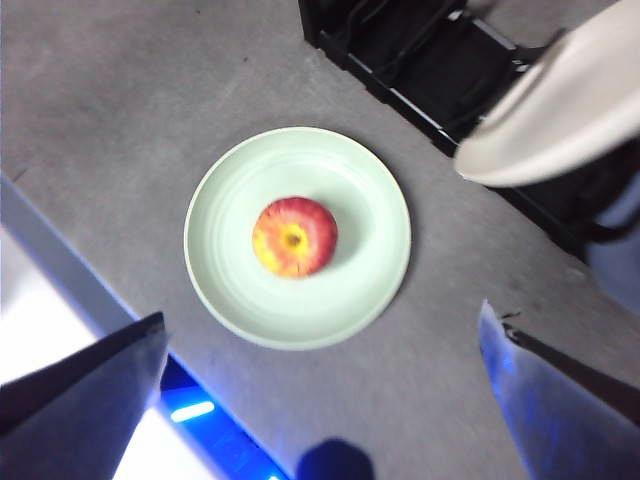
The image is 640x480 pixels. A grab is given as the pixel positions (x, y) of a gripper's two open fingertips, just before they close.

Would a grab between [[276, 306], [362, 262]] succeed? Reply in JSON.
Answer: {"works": false, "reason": "slips"}

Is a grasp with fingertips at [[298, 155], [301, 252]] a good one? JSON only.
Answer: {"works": false, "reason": "finger_hits_object"}

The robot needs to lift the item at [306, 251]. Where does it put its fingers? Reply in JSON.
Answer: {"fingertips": [[253, 272], [341, 210]]}

